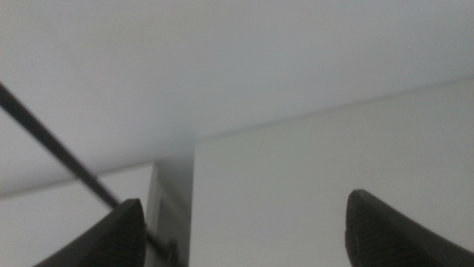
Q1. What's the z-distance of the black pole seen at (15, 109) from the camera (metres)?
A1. around 0.391 m

